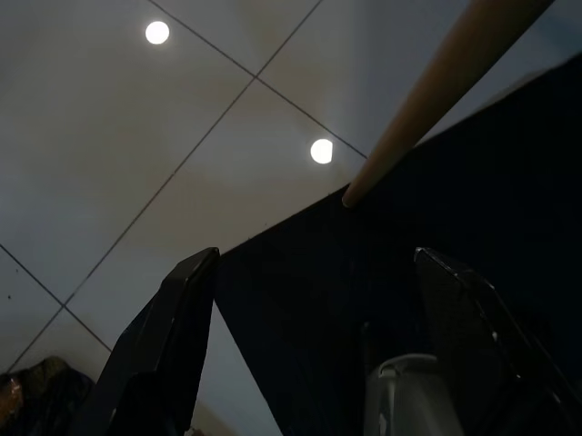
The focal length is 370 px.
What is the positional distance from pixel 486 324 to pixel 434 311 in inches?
1.00

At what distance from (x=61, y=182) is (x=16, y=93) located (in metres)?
0.250

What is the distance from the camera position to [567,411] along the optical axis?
0.203 feet

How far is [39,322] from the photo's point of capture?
0.706 meters

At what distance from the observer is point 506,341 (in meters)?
0.070

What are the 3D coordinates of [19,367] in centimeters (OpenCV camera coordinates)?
(-51.0, 27.8, 68.8)

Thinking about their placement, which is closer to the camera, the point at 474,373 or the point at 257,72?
the point at 474,373

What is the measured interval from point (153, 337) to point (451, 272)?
0.070 meters

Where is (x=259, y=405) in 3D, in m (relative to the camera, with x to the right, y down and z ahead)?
(-0.053, 0.327, 0.643)

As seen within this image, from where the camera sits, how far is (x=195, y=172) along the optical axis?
734 millimetres

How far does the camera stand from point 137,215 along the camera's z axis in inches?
28.68

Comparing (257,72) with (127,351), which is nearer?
(127,351)

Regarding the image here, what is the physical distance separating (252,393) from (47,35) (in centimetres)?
89.2

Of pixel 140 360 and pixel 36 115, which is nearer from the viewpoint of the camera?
pixel 140 360

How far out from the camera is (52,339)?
0.699 m

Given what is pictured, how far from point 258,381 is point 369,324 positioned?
222mm

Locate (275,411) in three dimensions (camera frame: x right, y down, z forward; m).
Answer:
(-0.026, 0.341, 0.648)

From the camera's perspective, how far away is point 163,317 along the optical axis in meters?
0.076

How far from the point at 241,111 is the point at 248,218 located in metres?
0.220

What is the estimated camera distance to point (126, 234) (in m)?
0.722

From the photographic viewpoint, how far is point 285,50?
0.755 metres
